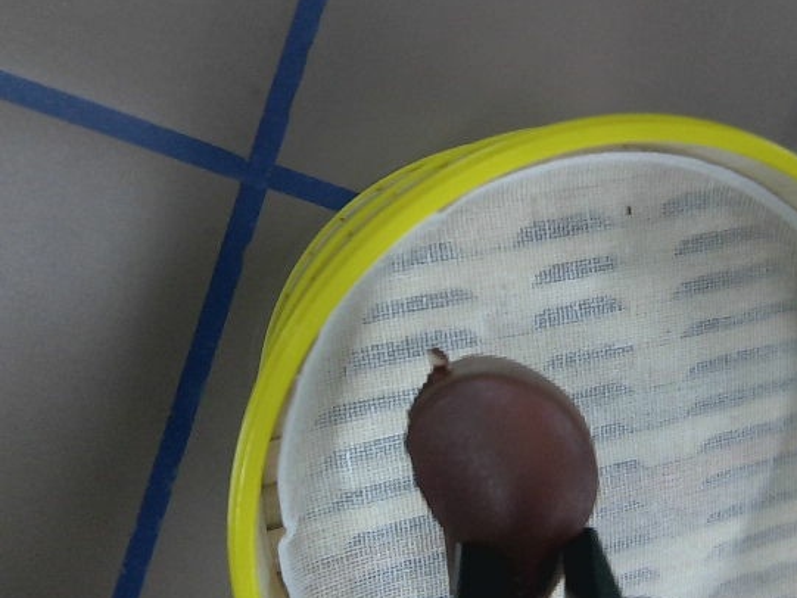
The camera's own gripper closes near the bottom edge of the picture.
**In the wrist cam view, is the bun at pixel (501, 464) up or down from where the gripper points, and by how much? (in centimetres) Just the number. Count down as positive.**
-3.1

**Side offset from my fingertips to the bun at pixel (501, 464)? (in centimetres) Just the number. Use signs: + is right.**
-0.7

